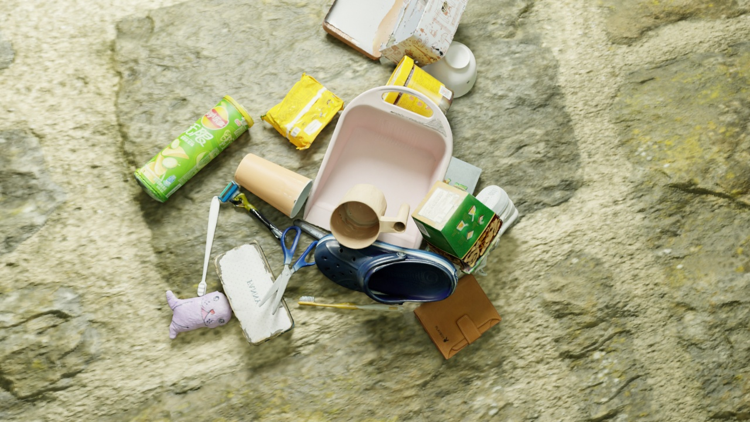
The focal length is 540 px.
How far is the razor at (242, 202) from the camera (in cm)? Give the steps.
Opposite edges: (220, 192), (282, 233)
Real size parallel to the image plane ≈ 13.3 cm
Size in pixels = √((282 - 220)² + (233 - 192)²) = 74 px
Depth = focal length · real size / size in pixels = 540 · 13.3 / 74 = 97.1 cm
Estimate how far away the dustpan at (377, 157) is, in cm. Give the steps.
Opposite edges: (425, 97), (376, 237)
Real size parallel to the image plane ≈ 25.8 cm
Size in pixels = √((425 - 376)² + (237 - 97)²) = 148 px
Depth = focal length · real size / size in pixels = 540 · 25.8 / 148 = 94.1 cm
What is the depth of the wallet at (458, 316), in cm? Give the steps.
Opposite edges: (428, 335), (487, 296)
Real size parallel to the image plane ≈ 12.9 cm
Size in pixels = √((487 - 428)² + (335 - 296)²) = 71 px
Depth = focal length · real size / size in pixels = 540 · 12.9 / 71 = 98.1 cm
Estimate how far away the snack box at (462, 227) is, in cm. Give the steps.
Opposite edges: (422, 200), (487, 249)
Real size parallel to the image plane ≈ 13.6 cm
Size in pixels = √((487 - 422)² + (249 - 200)²) = 81 px
Depth = focal length · real size / size in pixels = 540 · 13.6 / 81 = 90.7 cm
